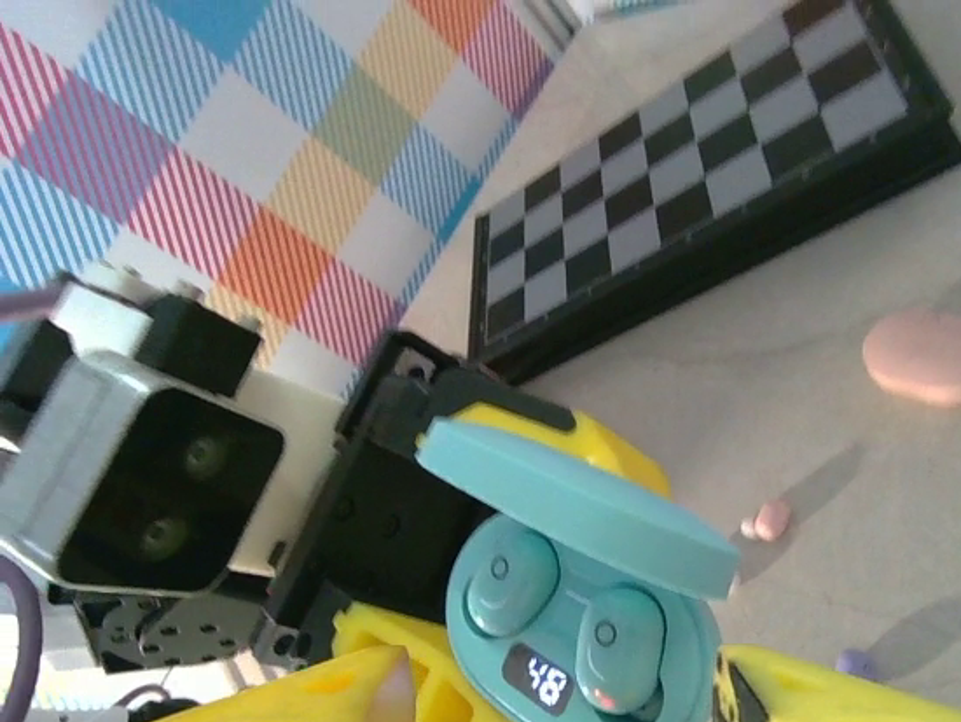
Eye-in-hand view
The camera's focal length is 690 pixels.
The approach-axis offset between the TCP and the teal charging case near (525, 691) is 0.026 m.
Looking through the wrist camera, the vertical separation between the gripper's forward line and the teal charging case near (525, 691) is 0.031 m down.
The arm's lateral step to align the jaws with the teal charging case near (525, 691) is 0.007 m left.
